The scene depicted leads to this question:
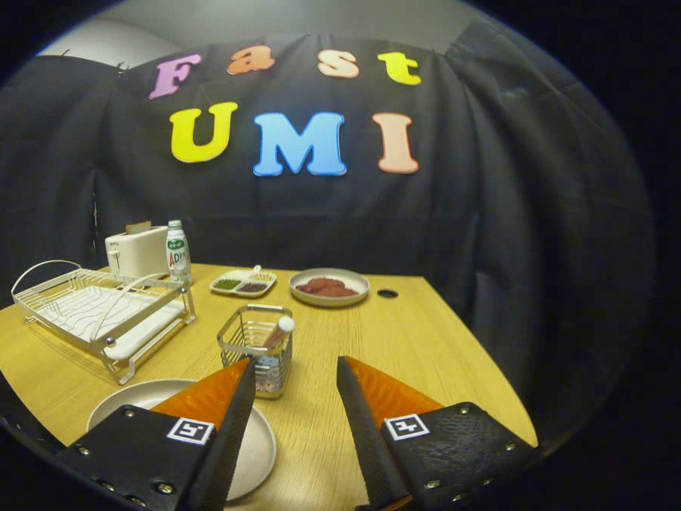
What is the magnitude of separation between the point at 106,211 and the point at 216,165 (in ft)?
2.09

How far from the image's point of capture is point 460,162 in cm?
86.8

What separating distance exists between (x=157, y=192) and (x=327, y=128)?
754 mm

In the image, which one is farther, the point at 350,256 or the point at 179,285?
the point at 350,256

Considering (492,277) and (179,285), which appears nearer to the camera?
(179,285)

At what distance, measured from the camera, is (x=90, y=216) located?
72.3 centimetres

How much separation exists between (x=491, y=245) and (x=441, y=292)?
12.51 inches

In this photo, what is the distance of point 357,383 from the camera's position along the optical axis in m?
0.11

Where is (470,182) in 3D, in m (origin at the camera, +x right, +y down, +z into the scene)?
(0.535, -0.333, 0.871)

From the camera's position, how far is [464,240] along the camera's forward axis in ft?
3.05

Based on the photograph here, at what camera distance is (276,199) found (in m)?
0.88

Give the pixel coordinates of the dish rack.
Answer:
[103, 313]

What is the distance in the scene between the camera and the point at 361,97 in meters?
0.82

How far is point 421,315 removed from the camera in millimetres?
516

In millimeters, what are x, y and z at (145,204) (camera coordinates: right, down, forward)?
(-813, -265, 803)

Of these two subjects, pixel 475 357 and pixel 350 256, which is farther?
pixel 350 256

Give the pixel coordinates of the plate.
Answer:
(253, 454)

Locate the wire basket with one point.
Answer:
(258, 360)

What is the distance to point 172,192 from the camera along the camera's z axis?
81.5 cm

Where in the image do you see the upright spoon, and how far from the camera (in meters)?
(280,331), 0.209 meters

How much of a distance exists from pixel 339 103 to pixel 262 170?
447mm
